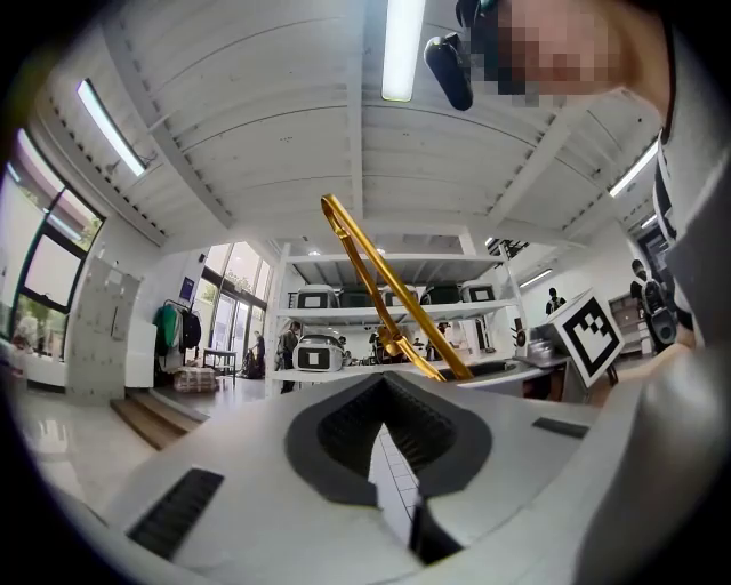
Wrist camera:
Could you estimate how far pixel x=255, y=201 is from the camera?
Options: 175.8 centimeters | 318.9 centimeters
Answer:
175.8 centimeters
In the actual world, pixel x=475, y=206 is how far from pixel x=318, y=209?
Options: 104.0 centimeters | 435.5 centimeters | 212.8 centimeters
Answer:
212.8 centimeters
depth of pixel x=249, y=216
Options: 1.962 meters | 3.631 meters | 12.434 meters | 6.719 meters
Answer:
1.962 meters
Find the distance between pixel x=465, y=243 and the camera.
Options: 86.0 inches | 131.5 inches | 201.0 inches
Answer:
86.0 inches
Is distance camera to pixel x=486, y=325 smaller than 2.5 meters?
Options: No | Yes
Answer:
Yes
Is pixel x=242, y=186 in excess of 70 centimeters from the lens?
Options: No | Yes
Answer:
Yes
